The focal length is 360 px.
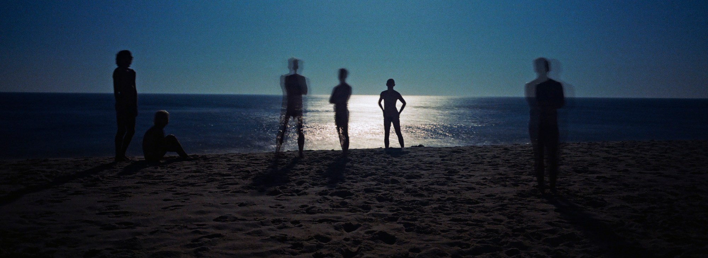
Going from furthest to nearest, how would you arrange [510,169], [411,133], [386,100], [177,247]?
1. [411,133]
2. [386,100]
3. [510,169]
4. [177,247]

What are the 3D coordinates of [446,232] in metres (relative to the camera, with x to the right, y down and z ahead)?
(0.83, 0.93, 3.22)

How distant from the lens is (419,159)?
7.03m

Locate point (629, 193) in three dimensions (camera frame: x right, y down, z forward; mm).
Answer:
(3351, 785, 4367)

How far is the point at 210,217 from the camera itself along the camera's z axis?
351 centimetres

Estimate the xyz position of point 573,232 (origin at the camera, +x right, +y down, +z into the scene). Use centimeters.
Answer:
(193, 91, 316)

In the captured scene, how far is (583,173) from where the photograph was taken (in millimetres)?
5703

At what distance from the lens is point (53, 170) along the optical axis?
5.52 m

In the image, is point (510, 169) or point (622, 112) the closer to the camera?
point (510, 169)

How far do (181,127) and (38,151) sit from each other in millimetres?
9945

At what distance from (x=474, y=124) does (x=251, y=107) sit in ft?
153

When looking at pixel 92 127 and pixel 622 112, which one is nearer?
pixel 92 127

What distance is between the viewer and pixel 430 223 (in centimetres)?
344

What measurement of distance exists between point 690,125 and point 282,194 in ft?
124

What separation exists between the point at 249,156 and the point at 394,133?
11.6 meters

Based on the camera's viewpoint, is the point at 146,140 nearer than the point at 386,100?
Yes

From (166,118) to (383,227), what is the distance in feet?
15.4

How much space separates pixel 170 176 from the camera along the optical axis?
5305 millimetres

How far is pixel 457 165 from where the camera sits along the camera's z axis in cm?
643

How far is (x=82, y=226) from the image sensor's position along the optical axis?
3.16 metres

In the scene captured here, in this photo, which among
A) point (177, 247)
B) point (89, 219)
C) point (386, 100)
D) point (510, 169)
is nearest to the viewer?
point (177, 247)

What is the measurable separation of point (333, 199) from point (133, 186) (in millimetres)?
2643

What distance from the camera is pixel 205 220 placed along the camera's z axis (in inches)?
136
